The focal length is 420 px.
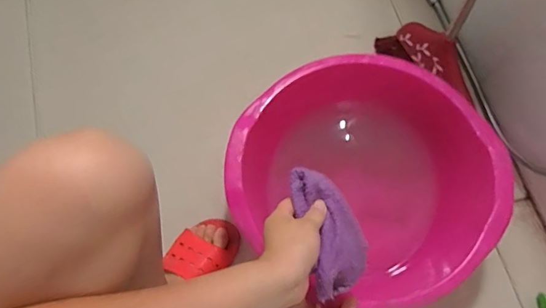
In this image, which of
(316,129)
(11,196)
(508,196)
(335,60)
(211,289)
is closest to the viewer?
(11,196)

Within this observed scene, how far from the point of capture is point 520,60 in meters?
0.74

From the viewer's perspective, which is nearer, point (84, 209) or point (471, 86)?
point (84, 209)

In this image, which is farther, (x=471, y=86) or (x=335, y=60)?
(x=471, y=86)

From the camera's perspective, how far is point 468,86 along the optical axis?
0.83 metres

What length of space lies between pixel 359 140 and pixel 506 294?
1.261 ft

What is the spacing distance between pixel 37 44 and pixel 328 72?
2.761ft

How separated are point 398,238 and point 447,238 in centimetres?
8.3

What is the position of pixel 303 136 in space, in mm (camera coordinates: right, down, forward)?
(58, -33, 798)

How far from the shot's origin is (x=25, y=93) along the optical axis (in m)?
1.15

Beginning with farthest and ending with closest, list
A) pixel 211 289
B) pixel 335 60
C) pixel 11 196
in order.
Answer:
pixel 335 60, pixel 211 289, pixel 11 196

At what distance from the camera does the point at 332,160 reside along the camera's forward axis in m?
0.83

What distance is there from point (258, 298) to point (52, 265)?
0.18 metres

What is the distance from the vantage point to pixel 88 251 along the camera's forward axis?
33.8 centimetres

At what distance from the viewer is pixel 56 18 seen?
3.624 feet

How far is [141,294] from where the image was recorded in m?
0.37

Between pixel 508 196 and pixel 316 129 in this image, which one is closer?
pixel 508 196

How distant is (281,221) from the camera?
451 millimetres

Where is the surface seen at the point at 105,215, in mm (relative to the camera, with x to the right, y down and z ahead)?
(-137, 51, 341)

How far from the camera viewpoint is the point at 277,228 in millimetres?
443

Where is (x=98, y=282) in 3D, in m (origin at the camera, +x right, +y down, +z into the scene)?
(-0.151, 0.111, 0.361)

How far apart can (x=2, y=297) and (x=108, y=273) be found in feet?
0.26

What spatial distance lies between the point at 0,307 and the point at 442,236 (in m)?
0.64
